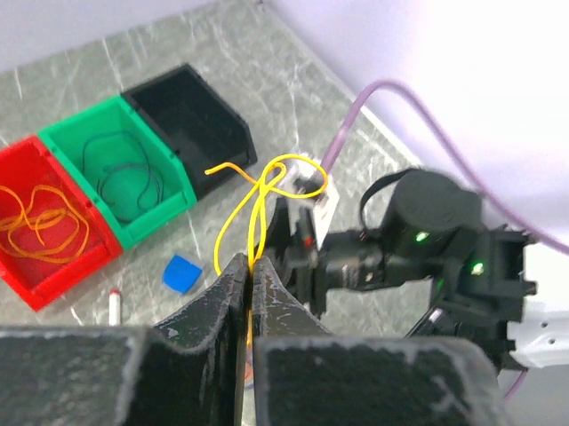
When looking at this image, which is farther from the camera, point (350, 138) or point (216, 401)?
point (350, 138)

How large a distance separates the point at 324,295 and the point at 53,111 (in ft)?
1.657

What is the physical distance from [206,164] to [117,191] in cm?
14.0

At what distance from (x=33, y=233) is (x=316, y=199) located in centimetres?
39.6

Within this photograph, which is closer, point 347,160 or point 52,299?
point 52,299

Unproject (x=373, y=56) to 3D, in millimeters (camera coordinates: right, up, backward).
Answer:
(170, 300, -740)

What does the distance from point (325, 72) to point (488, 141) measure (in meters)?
0.331

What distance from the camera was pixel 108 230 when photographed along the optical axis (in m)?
0.461

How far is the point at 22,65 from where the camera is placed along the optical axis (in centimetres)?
59.3

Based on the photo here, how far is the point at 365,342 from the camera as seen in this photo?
0.034 m

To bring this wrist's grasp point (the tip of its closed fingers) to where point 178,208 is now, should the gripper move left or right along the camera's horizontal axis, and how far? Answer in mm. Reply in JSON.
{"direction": "left", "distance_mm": 136}

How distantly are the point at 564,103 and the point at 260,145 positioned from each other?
455 mm

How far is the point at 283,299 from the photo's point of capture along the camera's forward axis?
97 millimetres

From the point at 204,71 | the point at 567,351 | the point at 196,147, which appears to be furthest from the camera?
the point at 204,71

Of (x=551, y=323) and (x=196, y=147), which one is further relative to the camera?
(x=196, y=147)

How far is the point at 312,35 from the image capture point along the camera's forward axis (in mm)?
816

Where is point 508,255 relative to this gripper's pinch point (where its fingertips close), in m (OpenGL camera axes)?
(0.208, -0.019, -0.193)

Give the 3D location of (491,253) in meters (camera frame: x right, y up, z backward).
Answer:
(0.181, -0.036, -0.342)

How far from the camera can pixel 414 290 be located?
2.020ft

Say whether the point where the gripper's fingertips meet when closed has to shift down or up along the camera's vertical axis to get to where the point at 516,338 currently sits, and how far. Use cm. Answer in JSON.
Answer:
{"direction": "down", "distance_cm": 11.9}

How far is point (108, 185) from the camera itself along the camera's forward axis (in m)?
0.544

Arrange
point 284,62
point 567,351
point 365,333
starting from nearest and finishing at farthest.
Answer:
point 567,351 → point 365,333 → point 284,62

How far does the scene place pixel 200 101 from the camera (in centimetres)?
60.4

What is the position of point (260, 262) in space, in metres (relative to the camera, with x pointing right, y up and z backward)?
(-0.008, -0.017, -0.130)

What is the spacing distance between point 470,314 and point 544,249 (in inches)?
3.26

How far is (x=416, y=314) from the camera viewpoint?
0.599m

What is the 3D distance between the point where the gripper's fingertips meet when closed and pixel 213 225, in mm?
430
